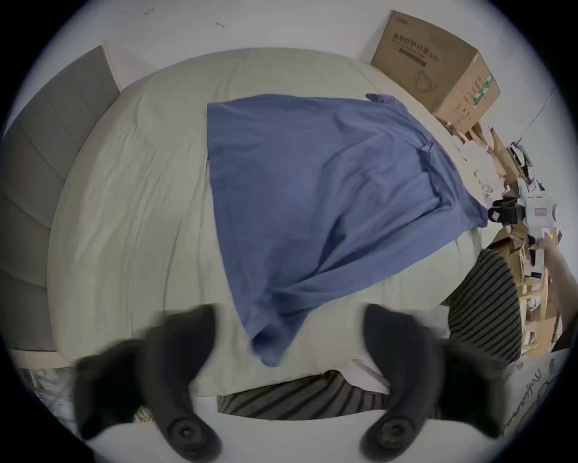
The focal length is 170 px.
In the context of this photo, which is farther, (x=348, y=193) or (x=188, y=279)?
(x=348, y=193)

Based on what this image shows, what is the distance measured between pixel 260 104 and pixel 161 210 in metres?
0.280

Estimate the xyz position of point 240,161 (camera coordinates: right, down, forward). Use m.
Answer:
(-0.071, -0.102, 0.229)

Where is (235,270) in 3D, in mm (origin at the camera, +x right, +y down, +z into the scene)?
(-59, 42, 180)

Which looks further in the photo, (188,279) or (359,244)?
(359,244)

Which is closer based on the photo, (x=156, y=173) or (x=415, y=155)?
(x=156, y=173)

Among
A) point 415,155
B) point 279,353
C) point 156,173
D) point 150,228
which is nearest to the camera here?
point 279,353

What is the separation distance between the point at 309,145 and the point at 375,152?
0.132 m

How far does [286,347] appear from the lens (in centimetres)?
16.1

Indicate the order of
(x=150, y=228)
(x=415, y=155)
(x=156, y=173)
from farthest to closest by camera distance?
(x=415, y=155) → (x=156, y=173) → (x=150, y=228)

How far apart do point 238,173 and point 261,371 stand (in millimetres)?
250

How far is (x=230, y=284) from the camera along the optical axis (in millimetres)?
175

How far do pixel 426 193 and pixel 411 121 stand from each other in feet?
1.063

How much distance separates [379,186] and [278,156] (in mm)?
166

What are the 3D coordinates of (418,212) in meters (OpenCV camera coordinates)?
(0.221, -0.034, 0.238)

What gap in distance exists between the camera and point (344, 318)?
181 mm

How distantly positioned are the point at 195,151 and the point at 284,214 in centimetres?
18.0

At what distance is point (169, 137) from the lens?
0.236 m

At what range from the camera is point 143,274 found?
162mm

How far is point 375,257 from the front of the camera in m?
0.200

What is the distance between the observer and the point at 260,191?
216mm

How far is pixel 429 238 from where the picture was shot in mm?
223

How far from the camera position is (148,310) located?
0.487ft
